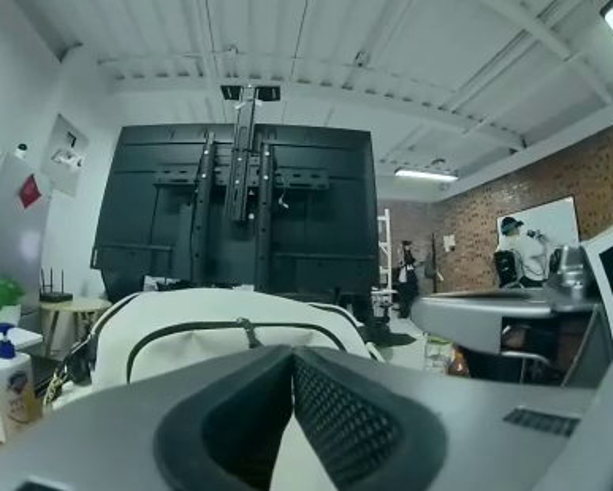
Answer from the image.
The photo places the point at (110, 59) at a depth of 5.1 feet.
Checking the point at (255, 64) against the backpack located at (197, 314), the farther from the camera turns out to be the point at (255, 64).
In camera coordinates, the point at (95, 200) has a depth of 6.4 feet.
